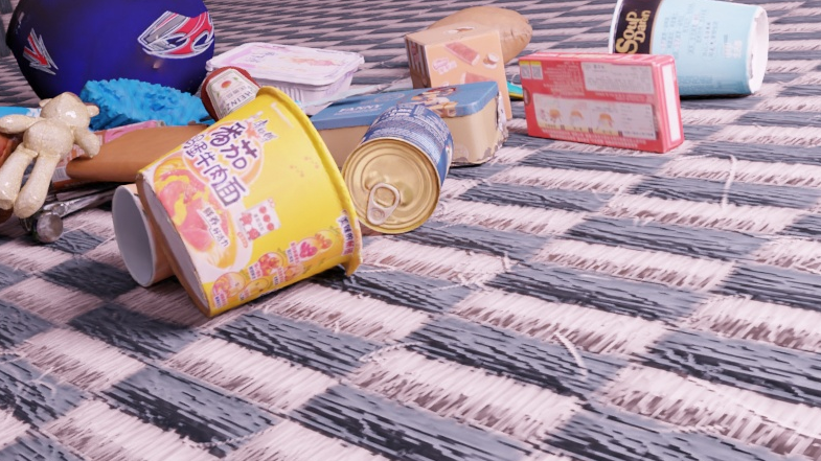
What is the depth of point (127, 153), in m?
0.941
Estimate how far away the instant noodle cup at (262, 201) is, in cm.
65.0
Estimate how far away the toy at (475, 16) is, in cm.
125.9
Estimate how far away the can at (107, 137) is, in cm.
107.0
